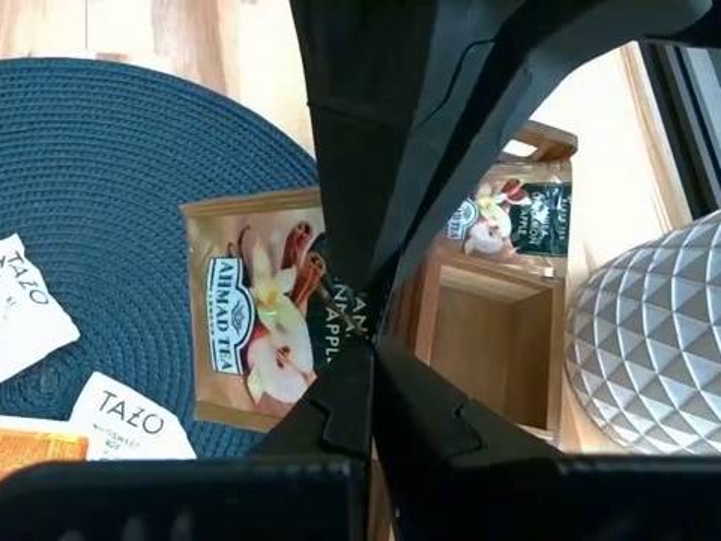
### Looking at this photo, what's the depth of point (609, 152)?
36.3 centimeters.

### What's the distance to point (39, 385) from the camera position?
22.7 centimeters.

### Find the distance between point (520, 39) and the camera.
8.7 centimeters.

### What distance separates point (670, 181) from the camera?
36.9 centimeters.

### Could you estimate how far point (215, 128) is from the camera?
29.1 centimeters.

